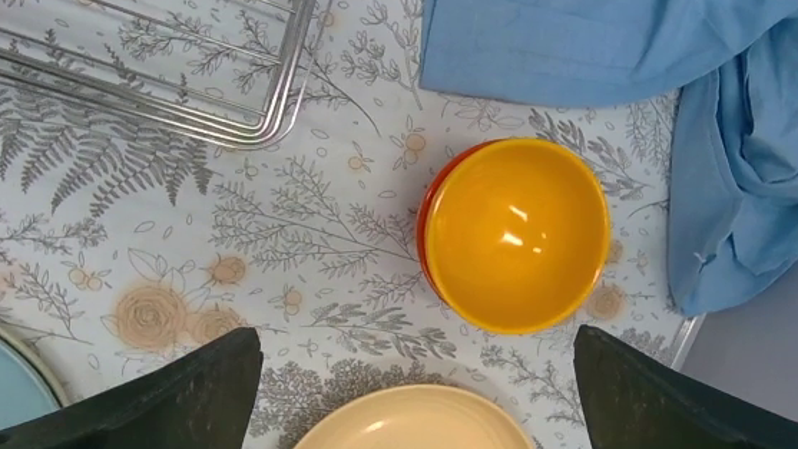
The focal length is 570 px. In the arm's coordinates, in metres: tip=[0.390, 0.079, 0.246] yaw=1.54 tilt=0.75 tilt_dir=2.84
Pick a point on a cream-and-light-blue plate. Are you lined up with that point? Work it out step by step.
Cream-and-light-blue plate: at (12, 389)
Going straight down, the gripper lands at: (338, 241)
Gap right in the image ~ -0.193 m
Gap up in the image ~ -0.078 m
Image right, in the arm's axes = (cos(yaw), sin(yaw)) = (cos(1.54), sin(1.54)) = (0.031, 1.000)
Image up, in the arm's axes = (-sin(yaw), cos(yaw)) = (-1.000, 0.031)
Move = gap right * image right + gap up * image up = -0.193 * (0.031, 1.000) + (-0.078) * (-1.000, 0.031) = (0.072, -0.195) m
Goal = tip + move = (0.390, 0.079) + (0.072, -0.195) = (0.462, -0.116) m
Distance to move = sqrt(0.072**2 + (-0.195)**2) = 0.208 m
Lined up (within 0.02 m)? 0.208 >= 0.02, so no
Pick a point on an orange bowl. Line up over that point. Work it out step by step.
Orange bowl: at (517, 215)
Going straight down, the gripper lands at: (338, 241)
Gap right in the image ~ 0.109 m
Gap up in the image ~ 0.018 m
Image right, in the arm's axes = (cos(yaw), sin(yaw)) = (cos(1.54), sin(1.54)) = (0.031, 1.000)
Image up, in the arm's axes = (-sin(yaw), cos(yaw)) = (-1.000, 0.031)
Move = gap right * image right + gap up * image up = 0.109 * (0.031, 1.000) + 0.018 * (-1.000, 0.031) = (-0.015, 0.110) m
Goal = tip + move = (0.390, 0.079) + (-0.015, 0.110) = (0.375, 0.189) m
Distance to move = sqrt((-0.015)**2 + 0.110**2) = 0.111 m
Lined up before the move (within 0.02 m)? 0.111 >= 0.02, so no
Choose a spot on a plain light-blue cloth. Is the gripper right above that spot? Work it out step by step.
Plain light-blue cloth: at (751, 12)
Going straight down, the gripper lands at: (338, 241)
Gap right in the image ~ 0.274 m
Gap up in the image ~ 0.152 m
Image right, in the arm's axes = (cos(yaw), sin(yaw)) = (cos(1.54), sin(1.54)) = (0.031, 1.000)
Image up, in the arm's axes = (-sin(yaw), cos(yaw)) = (-1.000, 0.031)
Move = gap right * image right + gap up * image up = 0.274 * (0.031, 1.000) + 0.152 * (-1.000, 0.031) = (-0.144, 0.279) m
Goal = tip + move = (0.390, 0.079) + (-0.144, 0.279) = (0.246, 0.358) m
Distance to move = sqrt((-0.144)**2 + 0.279**2) = 0.314 m
Lined up (within 0.02 m)? 0.314 >= 0.02, so no
